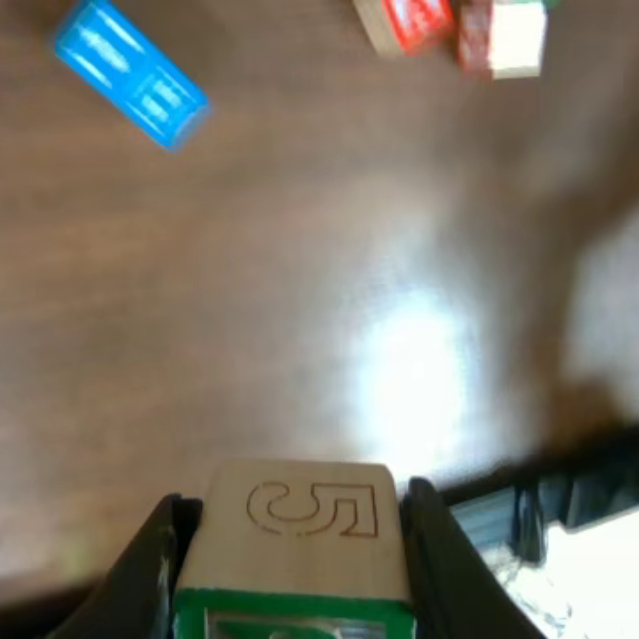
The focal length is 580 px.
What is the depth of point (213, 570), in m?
0.074
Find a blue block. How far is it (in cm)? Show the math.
Position in the image: (107, 50)
Edge pixels: (109, 98), (155, 46)
Size in the image = sqrt((155 - 109)^2 + (98 - 46)^2) = 69 px
Real size ≈ 3.0 cm
Depth = focal length * real size / size in the image = 580 * 3.0 / 69 = 25.2 cm
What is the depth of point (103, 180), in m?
0.293
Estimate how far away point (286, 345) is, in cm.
36.4
